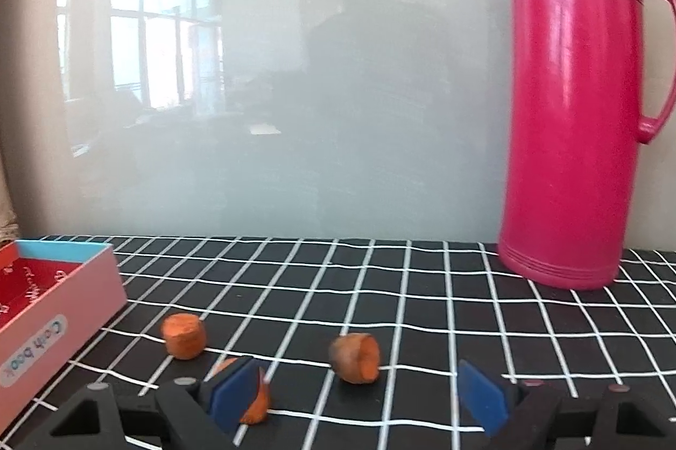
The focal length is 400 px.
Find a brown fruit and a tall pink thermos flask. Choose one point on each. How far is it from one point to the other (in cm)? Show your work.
Brown fruit: at (355, 354), depth ≈ 22.5 cm
Tall pink thermos flask: at (579, 126), depth ≈ 28.3 cm
Offset in the image plane ≈ 24.8 cm
Depth offset = 28.3 - 22.5 = 5.8 cm
Straight-line distance = sqrt(offset in the image plane^2 + depth offset^2) = sqrt(24.8^2 + 5.8^2) = 25.5 cm
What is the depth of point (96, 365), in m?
0.24
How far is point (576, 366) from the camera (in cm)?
23.9
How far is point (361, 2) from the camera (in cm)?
36.3
